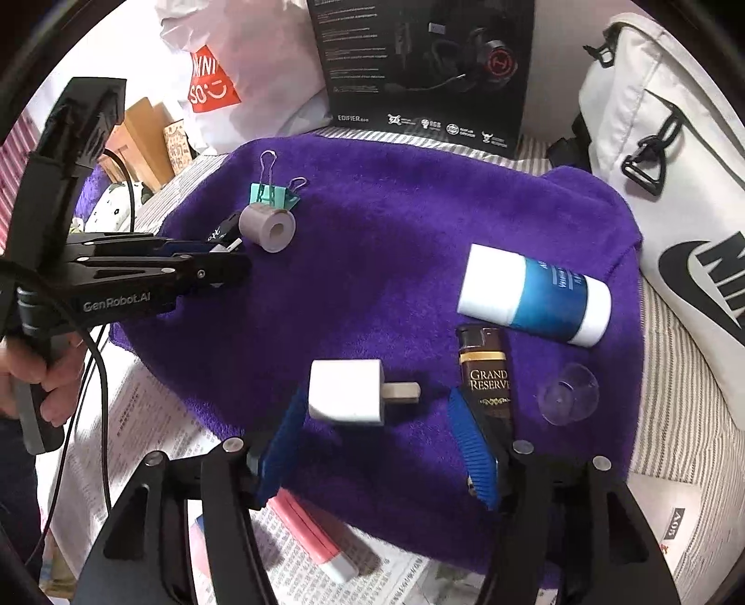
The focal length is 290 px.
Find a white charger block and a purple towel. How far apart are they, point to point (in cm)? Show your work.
White charger block: pixel (347, 393), depth ≈ 10.8 cm
Purple towel: pixel (396, 242), depth ≈ 17.6 cm
Difference across the image ≈ 8.0 cm
Depth difference = 17.6 - 10.8 = 6.8 cm
Distance = √(difference across the image² + depth difference²) = √(8.0² + 6.8²) = 10.5 cm
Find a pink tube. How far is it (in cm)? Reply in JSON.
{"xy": [310, 535], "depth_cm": 9.3}
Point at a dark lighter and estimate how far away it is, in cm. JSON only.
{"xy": [484, 373], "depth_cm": 12.1}
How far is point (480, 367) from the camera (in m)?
0.12
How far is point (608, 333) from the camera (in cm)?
11.4
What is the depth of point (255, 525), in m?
0.11
